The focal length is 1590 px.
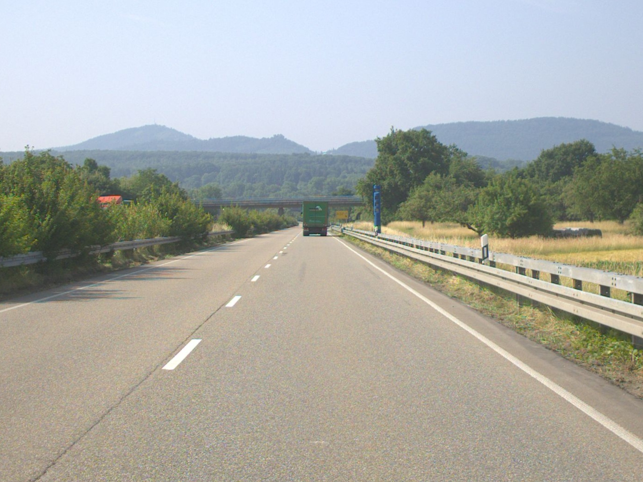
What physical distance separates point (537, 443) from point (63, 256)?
31202mm

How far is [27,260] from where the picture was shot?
37.4m

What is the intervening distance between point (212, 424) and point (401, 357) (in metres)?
6.53

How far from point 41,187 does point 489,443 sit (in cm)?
3105

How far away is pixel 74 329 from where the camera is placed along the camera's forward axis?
2218cm

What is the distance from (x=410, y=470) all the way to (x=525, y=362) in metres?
7.90

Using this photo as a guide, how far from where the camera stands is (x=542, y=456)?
1053 centimetres

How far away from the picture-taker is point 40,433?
37.7 ft

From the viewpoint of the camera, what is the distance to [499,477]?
965 cm

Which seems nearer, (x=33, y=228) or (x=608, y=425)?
(x=608, y=425)

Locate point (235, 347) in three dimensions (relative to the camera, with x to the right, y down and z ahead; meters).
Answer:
(-1.05, 1.29, 19.36)

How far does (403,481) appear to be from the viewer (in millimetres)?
9620

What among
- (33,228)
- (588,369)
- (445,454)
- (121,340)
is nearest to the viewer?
(445,454)

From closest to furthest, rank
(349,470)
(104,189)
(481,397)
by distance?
1. (349,470)
2. (481,397)
3. (104,189)

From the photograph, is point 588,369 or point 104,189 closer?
point 588,369

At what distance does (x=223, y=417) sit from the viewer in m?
12.5

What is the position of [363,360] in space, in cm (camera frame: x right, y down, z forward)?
(47, 133, 1788)

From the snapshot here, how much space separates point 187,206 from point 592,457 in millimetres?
69612

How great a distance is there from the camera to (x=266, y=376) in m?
15.8

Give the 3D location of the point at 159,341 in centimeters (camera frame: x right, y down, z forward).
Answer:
(-207, 127, 2022)

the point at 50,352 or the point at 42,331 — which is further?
the point at 42,331

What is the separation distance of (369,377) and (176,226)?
181ft

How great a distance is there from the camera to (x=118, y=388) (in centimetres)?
1443
